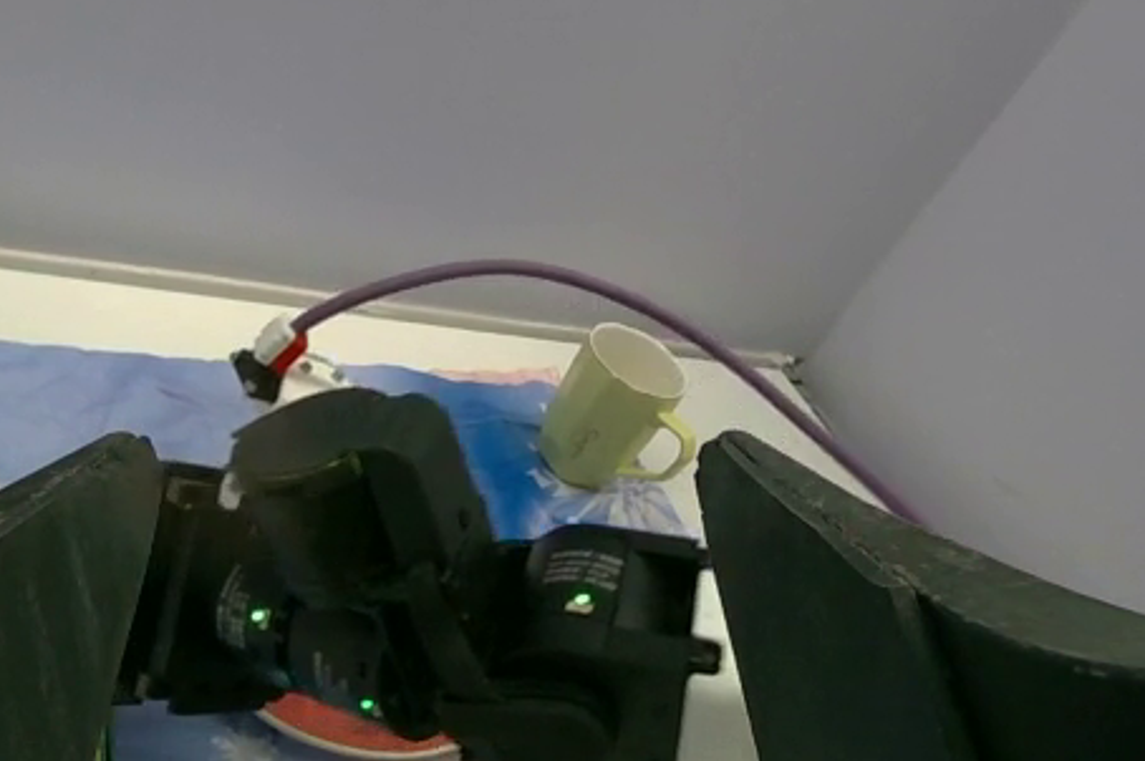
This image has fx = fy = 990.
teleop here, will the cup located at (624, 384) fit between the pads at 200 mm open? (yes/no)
yes
